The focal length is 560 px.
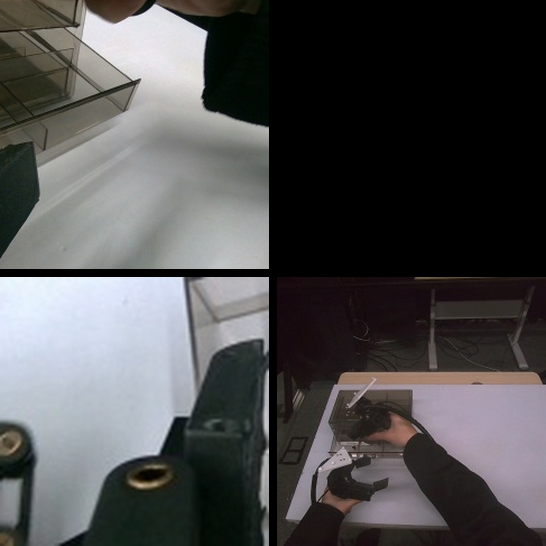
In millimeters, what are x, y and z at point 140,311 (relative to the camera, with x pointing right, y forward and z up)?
(3, 249, 43)

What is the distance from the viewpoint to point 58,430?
24.4 centimetres

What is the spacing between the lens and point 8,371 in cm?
26.3

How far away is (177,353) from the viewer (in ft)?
0.771

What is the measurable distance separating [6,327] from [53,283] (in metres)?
0.028

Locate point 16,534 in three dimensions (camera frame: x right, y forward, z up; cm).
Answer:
(-2.3, 13.0, -2.5)

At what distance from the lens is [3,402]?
0.259m

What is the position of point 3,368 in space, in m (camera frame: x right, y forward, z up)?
(-0.054, 0.264, 0.019)

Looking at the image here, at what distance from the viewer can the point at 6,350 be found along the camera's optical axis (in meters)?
0.267

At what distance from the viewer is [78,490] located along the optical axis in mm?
232

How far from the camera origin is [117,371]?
0.798 feet

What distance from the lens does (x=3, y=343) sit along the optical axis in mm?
269

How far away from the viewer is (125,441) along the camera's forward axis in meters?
0.231
